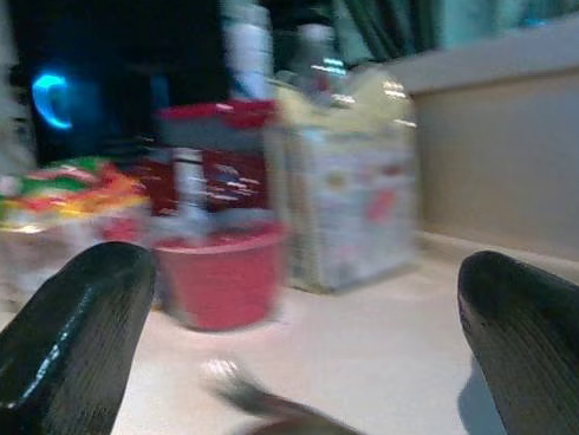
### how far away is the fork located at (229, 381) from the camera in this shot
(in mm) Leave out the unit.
330

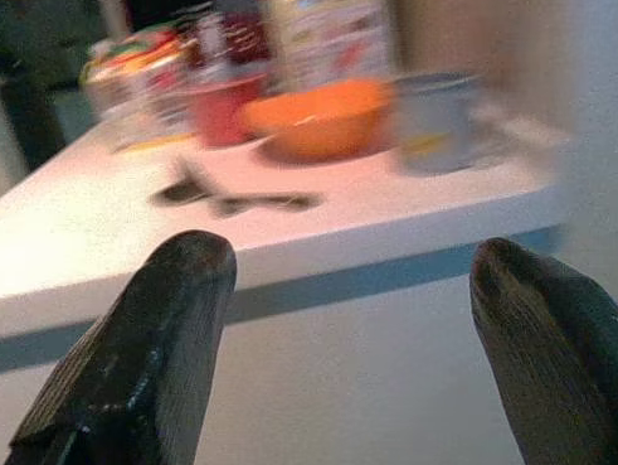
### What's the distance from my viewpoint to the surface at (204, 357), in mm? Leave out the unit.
84

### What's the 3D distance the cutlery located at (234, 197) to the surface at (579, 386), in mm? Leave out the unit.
431

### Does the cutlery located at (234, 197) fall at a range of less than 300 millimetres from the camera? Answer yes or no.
no

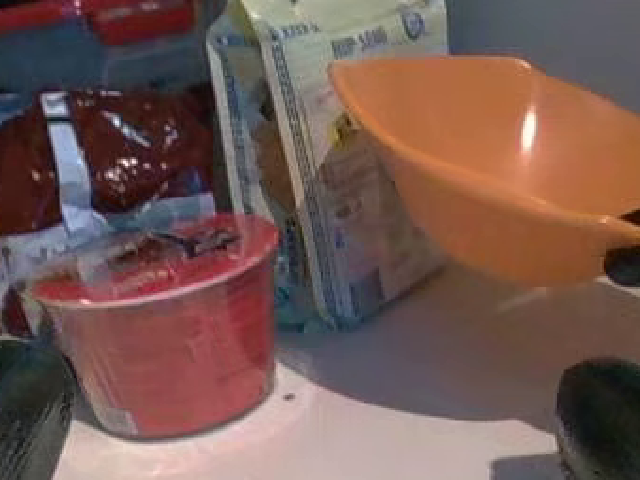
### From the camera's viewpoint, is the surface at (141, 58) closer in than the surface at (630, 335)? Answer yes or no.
no

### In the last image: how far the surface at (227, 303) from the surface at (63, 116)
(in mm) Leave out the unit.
146

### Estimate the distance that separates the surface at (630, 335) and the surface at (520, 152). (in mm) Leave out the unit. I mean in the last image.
108

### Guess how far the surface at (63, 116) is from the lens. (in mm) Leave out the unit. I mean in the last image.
408

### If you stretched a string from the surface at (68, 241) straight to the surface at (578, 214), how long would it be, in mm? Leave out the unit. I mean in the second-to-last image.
424

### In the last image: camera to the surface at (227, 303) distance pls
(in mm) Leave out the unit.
351

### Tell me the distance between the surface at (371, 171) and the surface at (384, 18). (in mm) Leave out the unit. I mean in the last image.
85

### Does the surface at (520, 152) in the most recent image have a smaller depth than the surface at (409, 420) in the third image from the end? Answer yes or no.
no

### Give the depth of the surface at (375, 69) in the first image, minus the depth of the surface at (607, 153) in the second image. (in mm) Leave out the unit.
181

